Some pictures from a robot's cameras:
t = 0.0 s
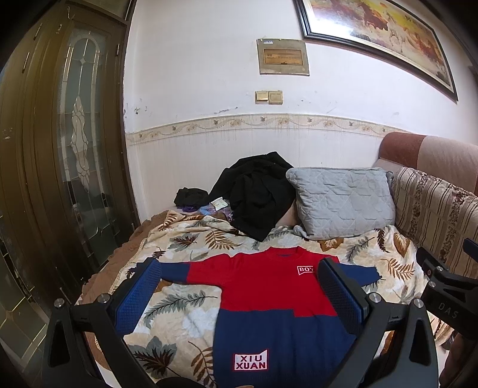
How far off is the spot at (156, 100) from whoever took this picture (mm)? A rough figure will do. 1068 mm
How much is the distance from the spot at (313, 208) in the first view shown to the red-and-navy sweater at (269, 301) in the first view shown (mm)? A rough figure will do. 468 mm
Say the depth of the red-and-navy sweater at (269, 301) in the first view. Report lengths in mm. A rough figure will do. 457 mm
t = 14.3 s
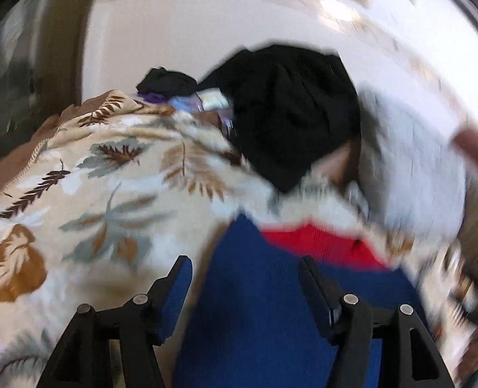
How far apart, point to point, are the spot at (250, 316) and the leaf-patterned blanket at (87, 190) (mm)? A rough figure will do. 303 mm
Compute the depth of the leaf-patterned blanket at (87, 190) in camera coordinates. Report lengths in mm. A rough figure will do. 267 mm
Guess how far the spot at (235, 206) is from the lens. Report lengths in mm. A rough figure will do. 335 mm
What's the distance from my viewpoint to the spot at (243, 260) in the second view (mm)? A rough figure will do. 221 mm
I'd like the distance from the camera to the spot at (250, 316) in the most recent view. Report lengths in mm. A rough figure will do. 175 mm
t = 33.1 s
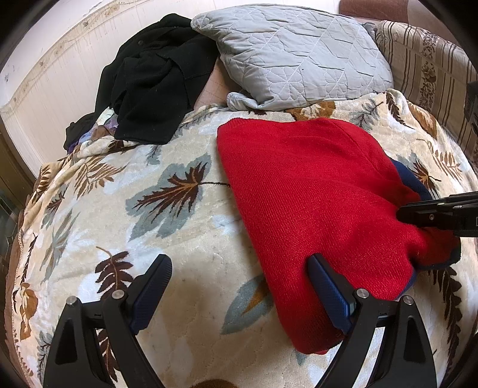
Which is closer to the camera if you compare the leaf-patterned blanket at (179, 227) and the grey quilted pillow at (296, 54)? the leaf-patterned blanket
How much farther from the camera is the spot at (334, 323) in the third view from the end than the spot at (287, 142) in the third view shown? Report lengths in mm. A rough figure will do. 146 mm
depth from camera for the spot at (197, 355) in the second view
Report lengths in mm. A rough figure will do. 134 mm
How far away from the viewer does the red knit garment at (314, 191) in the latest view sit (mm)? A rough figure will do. 132 mm
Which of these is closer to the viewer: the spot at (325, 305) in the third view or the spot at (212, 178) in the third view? the spot at (325, 305) in the third view
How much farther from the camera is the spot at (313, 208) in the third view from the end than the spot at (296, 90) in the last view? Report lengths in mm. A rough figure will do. 459 mm
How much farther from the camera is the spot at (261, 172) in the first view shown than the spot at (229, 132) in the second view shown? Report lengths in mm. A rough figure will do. 564 mm
